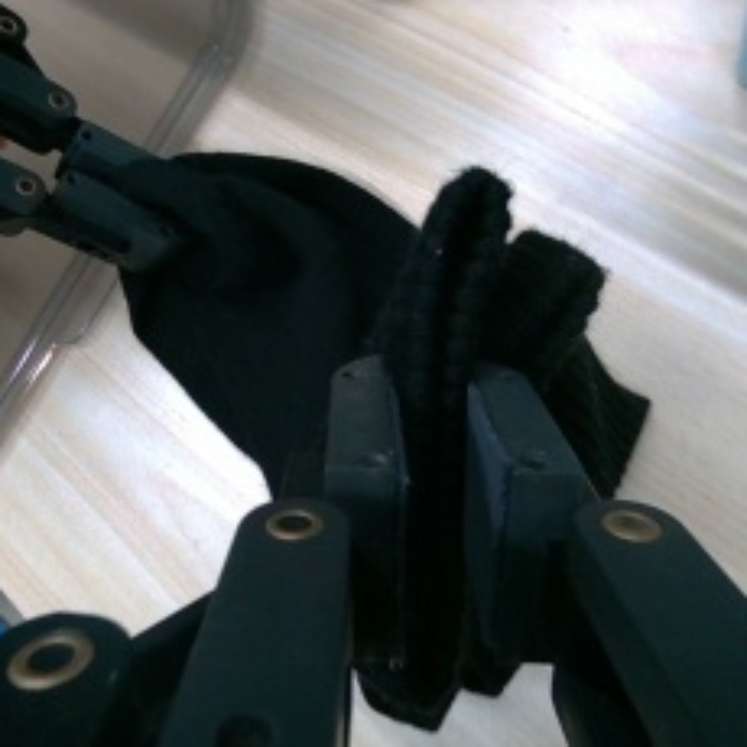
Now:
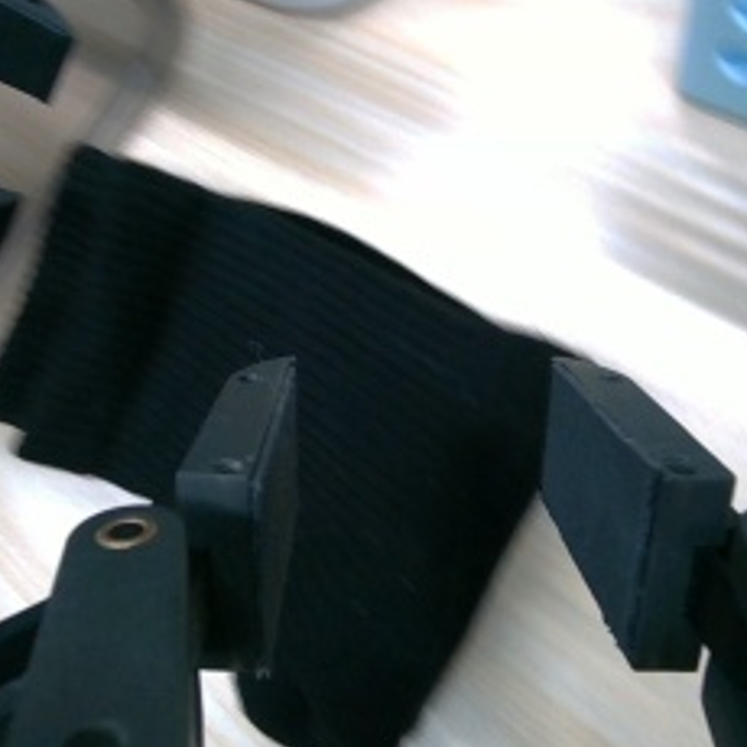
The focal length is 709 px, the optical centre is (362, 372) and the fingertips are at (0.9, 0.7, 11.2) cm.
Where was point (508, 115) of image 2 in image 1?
[566, 101]
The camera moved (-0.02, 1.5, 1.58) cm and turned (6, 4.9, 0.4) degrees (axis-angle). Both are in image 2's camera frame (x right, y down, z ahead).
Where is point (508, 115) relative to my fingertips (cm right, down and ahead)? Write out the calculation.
In image 1: (566, 101)
Lens distortion: small
With the camera's turn undone = (566, 101) rotated by (-6, -4.9, -0.4) degrees = (495, 186)
Shift in y = 186 − 115 = 71 px
Pixels from centre = 186 − 372 = -186 px
Depth = (focal length × move down − pixels from centre × move ahead) ÷ shift = (709 × 1.5 − (-186) × 1.58) ÷ 71 = (1063.5 − (-293.88)) ÷ 71 = 1357.38 ÷ 71 = 19.1 cm
Right of the camera = (x − centre x) × depth ÷ focal length = (508 − 362) × 19.1 ÷ 709 = 3.9 cm
Down from the camera = (y − centre y) × depth ÷ focal length = (115 − 372) × 19.1 ÷ 709 = -6.9 cm
From the fingertips = (right, down, depth) − fingertips = (3.9, -6.9, 19.1) − (0.9, 0.7, 11.2) = (3.0, -7.6, 7.9) cm
Between the fingers? no
